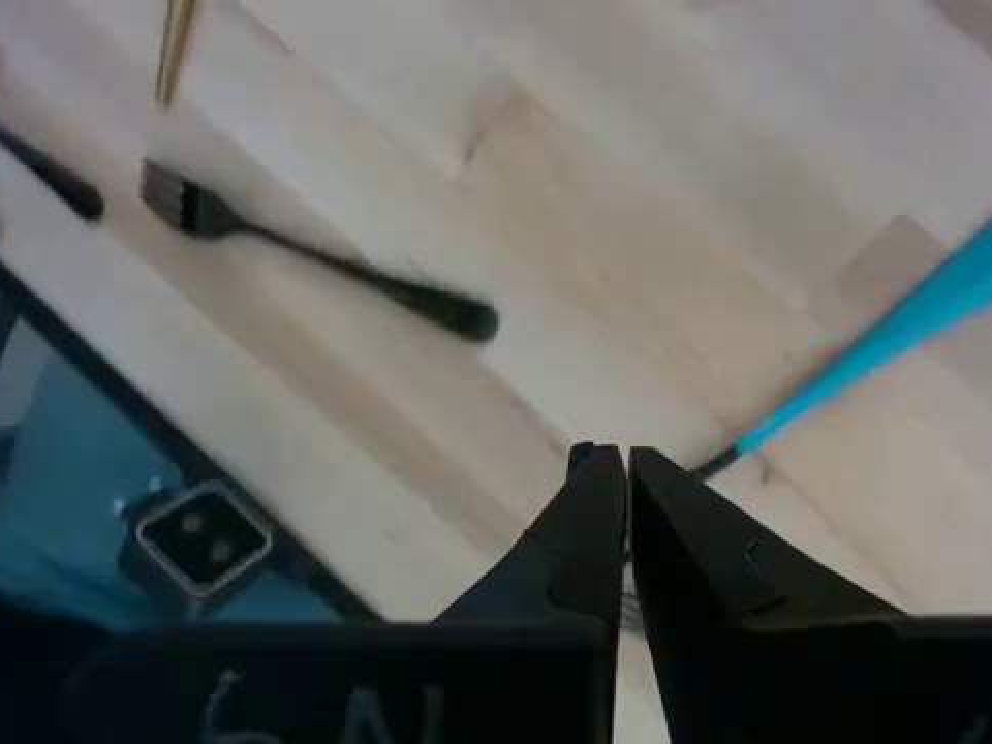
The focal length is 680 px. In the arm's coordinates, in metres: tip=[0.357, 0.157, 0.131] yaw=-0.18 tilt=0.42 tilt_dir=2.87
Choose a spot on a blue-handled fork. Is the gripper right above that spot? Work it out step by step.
Blue-handled fork: pixel (908, 333)
Going straight down, the gripper lands at: (762, 309)
Offset right in the picture ≈ 0.043 m
Offset up in the picture ≈ -0.004 m
Picture right, in the arm's axes = (cos(yaw), sin(yaw)) = (cos(-0.18), sin(-0.18)) = (0.984, -0.179)
Picture up, in the arm's axes = (-sin(yaw), cos(yaw)) = (0.179, 0.984)
Move = offset right × picture right + offset up × picture up = 0.043 × (0.984, -0.179) + (-0.004) × (0.179, 0.984) = (0.042, -0.012) m
Goal = tip + move = (0.357, 0.157) + (0.042, -0.012) = (0.399, 0.145) m
Length of the move = √(0.042² + (-0.012)²) = 0.044 m
Lined up (within 0.02 m)? 0.044 ≥ 0.02, so no
